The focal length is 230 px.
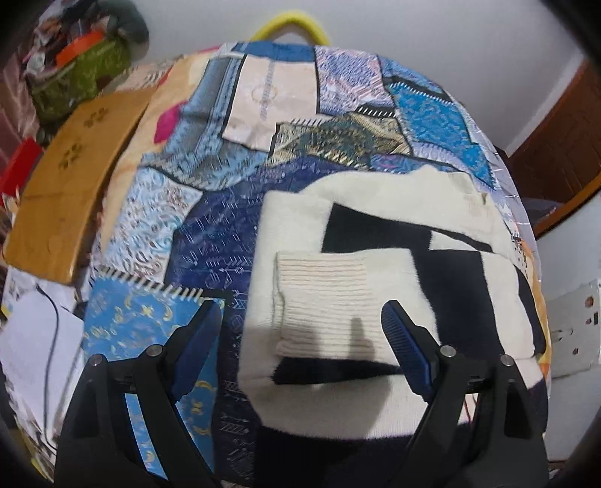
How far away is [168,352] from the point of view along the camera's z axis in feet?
0.22

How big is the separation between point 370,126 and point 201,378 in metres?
0.43

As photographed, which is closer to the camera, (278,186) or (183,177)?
(278,186)

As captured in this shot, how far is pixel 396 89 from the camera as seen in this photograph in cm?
42.9

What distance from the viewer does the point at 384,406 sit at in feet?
0.41

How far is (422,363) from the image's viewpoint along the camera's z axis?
6.6 cm

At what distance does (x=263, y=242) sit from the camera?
0.595ft

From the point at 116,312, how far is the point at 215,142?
28.3 centimetres

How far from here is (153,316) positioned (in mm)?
185

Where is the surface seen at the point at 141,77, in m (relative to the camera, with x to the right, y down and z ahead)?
(-0.528, -0.544, 0.472)

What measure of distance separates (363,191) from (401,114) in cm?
28.5

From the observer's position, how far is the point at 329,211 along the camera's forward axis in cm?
19.5

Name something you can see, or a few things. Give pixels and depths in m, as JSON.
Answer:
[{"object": "patchwork blanket", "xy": [210, 240], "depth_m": 0.227}, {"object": "sweater", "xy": [375, 240], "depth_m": 0.191}]

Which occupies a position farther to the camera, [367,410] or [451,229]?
[451,229]

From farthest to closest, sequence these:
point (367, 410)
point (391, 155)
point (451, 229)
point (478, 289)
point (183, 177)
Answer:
point (391, 155) → point (183, 177) → point (451, 229) → point (478, 289) → point (367, 410)

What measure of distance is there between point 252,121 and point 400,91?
0.36m

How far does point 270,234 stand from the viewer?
0.18 metres

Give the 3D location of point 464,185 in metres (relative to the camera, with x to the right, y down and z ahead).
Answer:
(0.215, -0.075, 0.243)
